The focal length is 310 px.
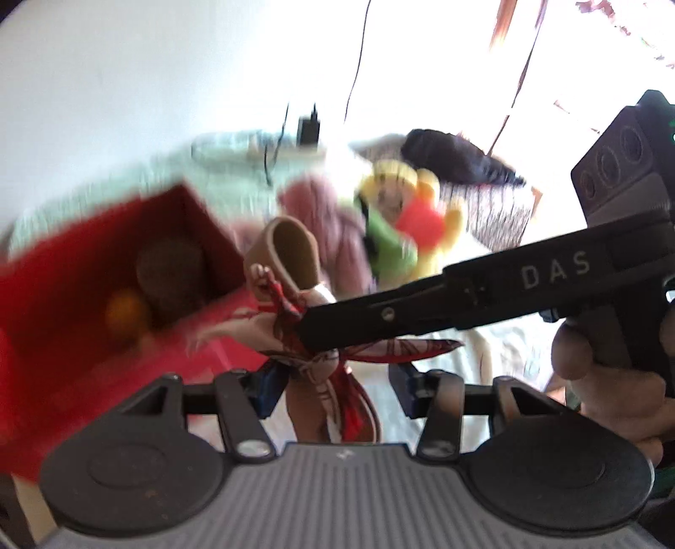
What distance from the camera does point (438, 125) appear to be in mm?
1212

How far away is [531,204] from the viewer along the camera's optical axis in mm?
1120

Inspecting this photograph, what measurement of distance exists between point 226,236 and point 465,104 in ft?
4.632

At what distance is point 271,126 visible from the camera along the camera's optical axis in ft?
2.376

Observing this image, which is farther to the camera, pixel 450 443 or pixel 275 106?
pixel 275 106

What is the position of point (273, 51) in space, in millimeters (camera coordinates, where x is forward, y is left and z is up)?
(580, 174, 536)

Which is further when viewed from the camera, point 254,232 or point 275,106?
point 275,106

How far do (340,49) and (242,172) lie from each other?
0.465m

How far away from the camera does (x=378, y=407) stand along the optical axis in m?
0.308

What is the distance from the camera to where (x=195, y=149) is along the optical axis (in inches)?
24.17

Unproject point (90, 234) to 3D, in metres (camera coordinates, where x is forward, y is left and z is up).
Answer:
(0.245, 0.269, 0.048)

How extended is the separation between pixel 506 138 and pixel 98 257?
6.269ft

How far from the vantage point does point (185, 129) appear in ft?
1.892

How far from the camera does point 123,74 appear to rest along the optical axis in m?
0.389

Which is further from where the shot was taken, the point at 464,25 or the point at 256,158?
the point at 464,25

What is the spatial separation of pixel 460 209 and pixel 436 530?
1.353 ft

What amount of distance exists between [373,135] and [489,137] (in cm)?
90.3

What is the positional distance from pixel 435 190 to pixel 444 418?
413 mm

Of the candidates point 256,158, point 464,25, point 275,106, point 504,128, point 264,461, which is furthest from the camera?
point 504,128

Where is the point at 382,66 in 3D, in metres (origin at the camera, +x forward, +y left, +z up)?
(0.811, -0.108, 0.667)

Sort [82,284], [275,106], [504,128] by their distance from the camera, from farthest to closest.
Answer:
[504,128]
[275,106]
[82,284]

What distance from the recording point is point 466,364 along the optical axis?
359 mm

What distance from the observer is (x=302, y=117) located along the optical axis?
1.858 ft
